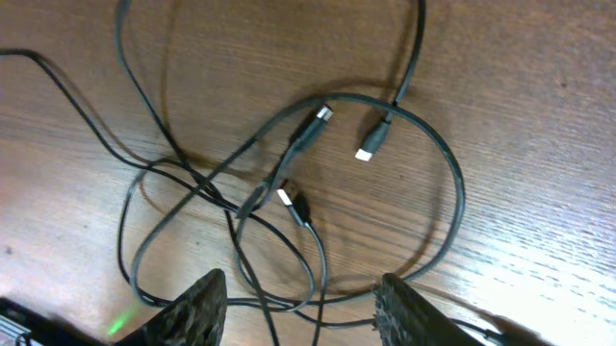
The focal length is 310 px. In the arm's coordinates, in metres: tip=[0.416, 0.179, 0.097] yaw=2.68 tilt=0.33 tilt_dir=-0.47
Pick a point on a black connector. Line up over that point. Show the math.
Black connector: at (294, 200)
Going straight down, the gripper lands at: (363, 162)
Gap right in the picture ≈ -0.041 m
Gap up in the picture ≈ -0.029 m
Picture right, in the arm's axes = (cos(yaw), sin(yaw)) = (cos(2.68), sin(2.68)) = (-0.895, 0.445)
Picture up, in the arm's axes = (-sin(yaw), cos(yaw)) = (-0.445, -0.895)
Move = gap right × picture right + gap up × picture up = -0.041 × (-0.895, 0.445) + (-0.029) × (-0.445, -0.895) = (0.050, 0.008) m
Target = tip + move = (0.416, 0.179) + (0.050, 0.008) = (0.466, 0.187) m
Distance to move = √(0.050² + 0.008²) = 0.051 m
Lined up to begin with (within 0.02 m)? 0.051 ≥ 0.02, so no
